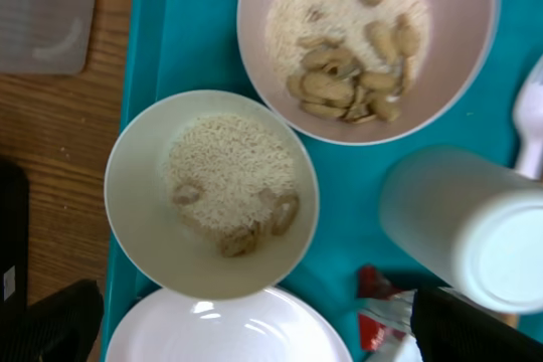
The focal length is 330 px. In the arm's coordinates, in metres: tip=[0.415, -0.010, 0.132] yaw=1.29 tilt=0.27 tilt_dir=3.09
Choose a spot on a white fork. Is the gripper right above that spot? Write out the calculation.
White fork: pixel (542, 99)
Where the gripper would land: (268, 200)
Error right in the image: about 0.162 m
Error up in the image: about 0.066 m
Image right, in the arm's axes = (cos(yaw), sin(yaw)) = (cos(1.29), sin(1.29)) = (0.277, 0.961)
Image up, in the arm's axes = (-sin(yaw), cos(yaw)) = (-0.961, 0.277)
Move = error right * image right + error up * image up = 0.162 * (0.277, 0.961) + 0.066 * (-0.961, 0.277) = (-0.019, 0.174) m
Target = tip + move = (0.415, -0.010) + (-0.019, 0.174) = (0.396, 0.164) m
Length of the move = sqrt((-0.019)^2 + 0.174^2) = 0.175 m
Lined up (within 0.02 m)? 0.175 >= 0.02, so no
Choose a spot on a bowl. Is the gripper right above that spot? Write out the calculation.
Bowl: pixel (178, 259)
Where the gripper would land: (268, 200)
Error right in the image: about -0.057 m
Error up in the image: about -0.038 m
Image right, in the arm's axes = (cos(yaw), sin(yaw)) = (cos(1.29), sin(1.29)) = (0.277, 0.961)
Image up, in the arm's axes = (-sin(yaw), cos(yaw)) = (-0.961, 0.277)
Move = error right * image right + error up * image up = -0.057 * (0.277, 0.961) + (-0.038) * (-0.961, 0.277) = (0.021, -0.065) m
Target = tip + move = (0.415, -0.010) + (0.021, -0.065) = (0.436, -0.075) m
Length of the move = sqrt(0.021^2 + (-0.065)^2) = 0.068 m
Lined up (within 0.02 m)? 0.068 >= 0.02, so no
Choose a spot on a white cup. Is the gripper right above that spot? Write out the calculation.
White cup: pixel (480, 222)
Where the gripper would land: (268, 200)
Error right in the image: about 0.091 m
Error up in the image: about 0.010 m (measured parallel to the ground, though from here the point appears below the landing spot)
Image right, in the arm's axes = (cos(yaw), sin(yaw)) = (cos(1.29), sin(1.29)) = (0.277, 0.961)
Image up, in the arm's axes = (-sin(yaw), cos(yaw)) = (-0.961, 0.277)
Move = error right * image right + error up * image up = 0.091 * (0.277, 0.961) + 0.010 * (-0.961, 0.277) = (0.016, 0.090) m
Target = tip + move = (0.415, -0.010) + (0.016, 0.090) = (0.431, 0.080) m
Length of the move = sqrt(0.016^2 + 0.090^2) = 0.091 m
Lined up (within 0.02 m)? 0.091 >= 0.02, so no
